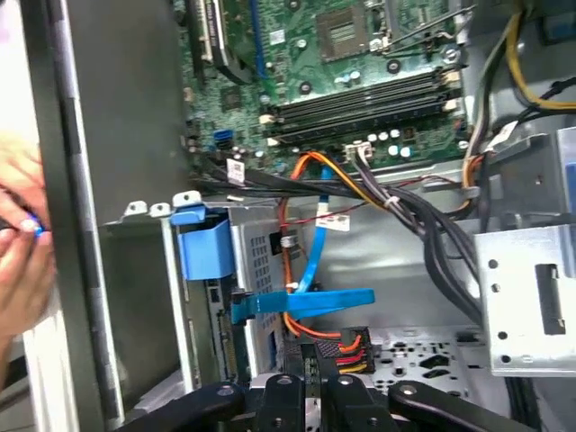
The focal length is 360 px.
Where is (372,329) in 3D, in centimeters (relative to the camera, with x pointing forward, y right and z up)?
(32.3, 7.8, -10.0)

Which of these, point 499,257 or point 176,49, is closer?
point 499,257

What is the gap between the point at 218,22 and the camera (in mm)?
260

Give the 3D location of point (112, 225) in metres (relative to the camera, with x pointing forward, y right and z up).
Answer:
(0.213, -0.104, -0.003)

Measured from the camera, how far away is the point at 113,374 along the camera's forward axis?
0.20m

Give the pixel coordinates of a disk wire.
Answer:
[350, 342]

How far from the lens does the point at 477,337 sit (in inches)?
11.42

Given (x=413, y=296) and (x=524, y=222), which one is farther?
(x=413, y=296)

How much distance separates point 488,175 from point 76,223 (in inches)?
9.48

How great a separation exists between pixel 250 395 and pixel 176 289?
0.334 feet

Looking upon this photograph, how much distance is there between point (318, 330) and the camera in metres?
0.33

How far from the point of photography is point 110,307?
0.672ft

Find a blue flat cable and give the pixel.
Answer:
(316, 302)

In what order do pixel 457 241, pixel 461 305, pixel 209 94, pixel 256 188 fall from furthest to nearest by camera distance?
pixel 209 94
pixel 256 188
pixel 457 241
pixel 461 305

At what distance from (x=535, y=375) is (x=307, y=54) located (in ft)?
0.92

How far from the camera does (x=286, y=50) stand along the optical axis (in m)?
0.32

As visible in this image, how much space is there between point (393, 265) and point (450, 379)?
0.343 feet

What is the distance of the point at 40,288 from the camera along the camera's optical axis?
40.5 centimetres

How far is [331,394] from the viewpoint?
0.11 meters
